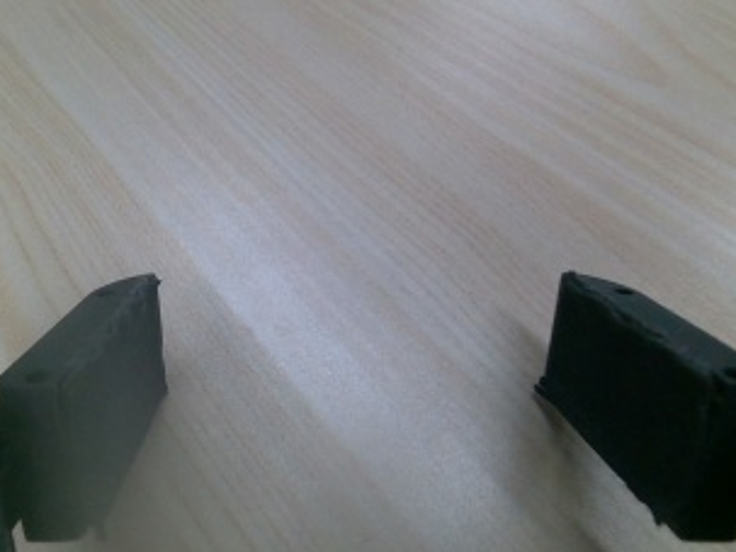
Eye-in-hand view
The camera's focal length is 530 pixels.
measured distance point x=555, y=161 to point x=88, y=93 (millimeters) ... 126
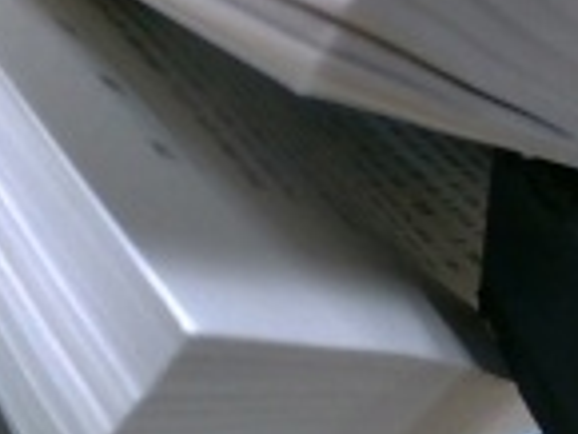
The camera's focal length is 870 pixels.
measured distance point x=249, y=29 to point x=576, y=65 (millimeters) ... 30
